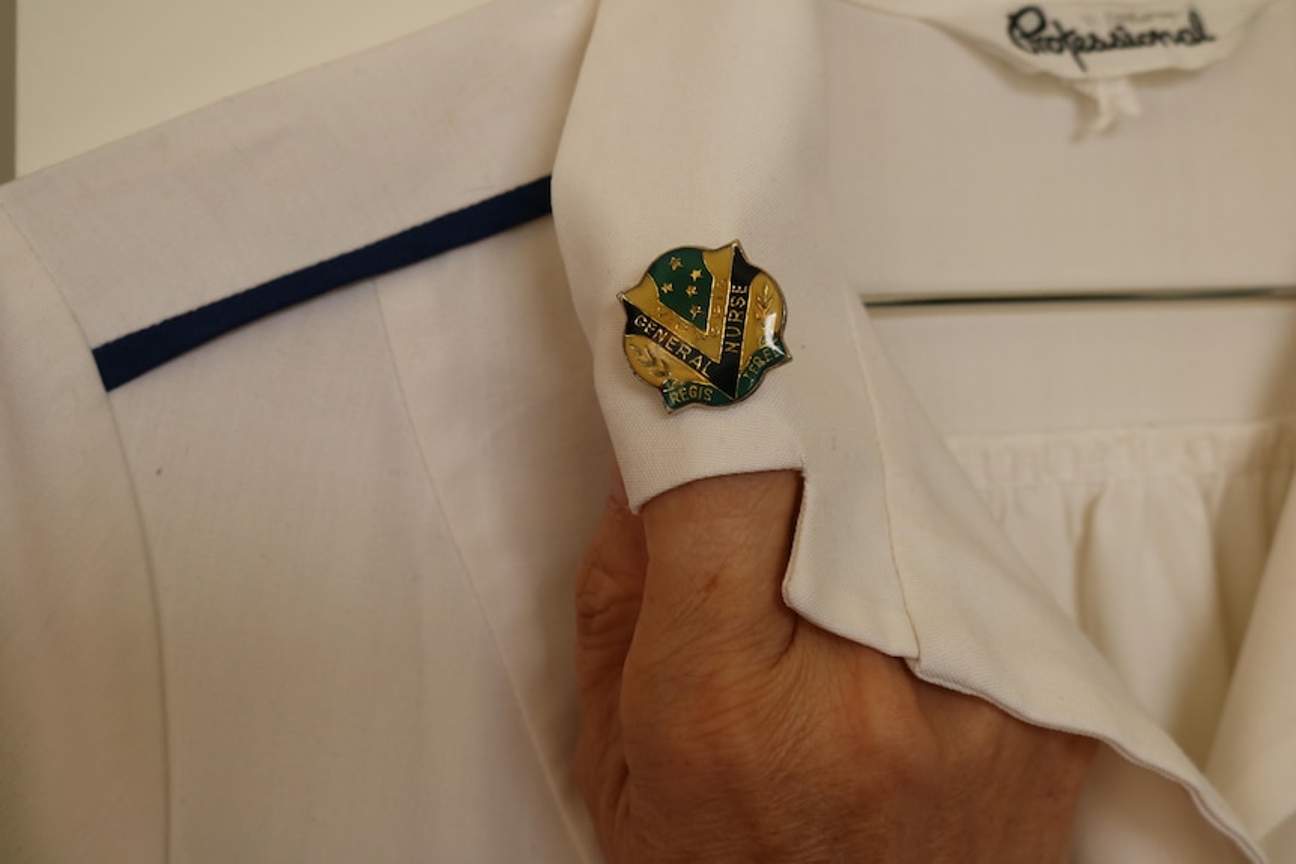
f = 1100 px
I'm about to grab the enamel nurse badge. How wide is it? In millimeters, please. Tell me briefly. Something like 27 millimeters.
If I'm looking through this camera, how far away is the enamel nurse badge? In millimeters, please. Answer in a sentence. I'd say 177 millimeters.
